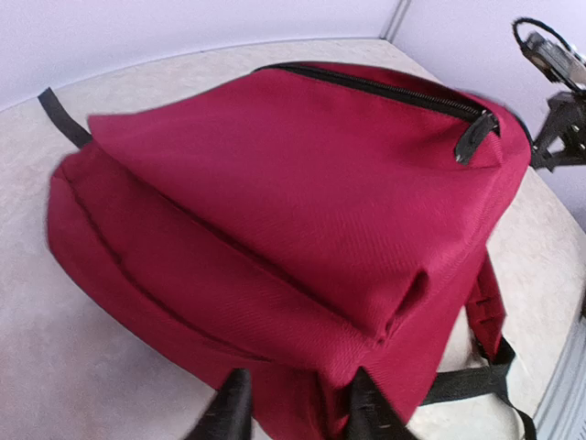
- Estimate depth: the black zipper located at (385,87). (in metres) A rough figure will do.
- around 0.19 m
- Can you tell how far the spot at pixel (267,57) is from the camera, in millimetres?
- around 514 mm
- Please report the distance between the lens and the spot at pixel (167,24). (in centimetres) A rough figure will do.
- around 43 cm
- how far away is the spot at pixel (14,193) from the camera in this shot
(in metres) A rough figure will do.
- around 0.26 m
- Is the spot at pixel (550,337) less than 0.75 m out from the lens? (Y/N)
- Y
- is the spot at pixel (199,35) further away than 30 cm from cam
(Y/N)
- Y
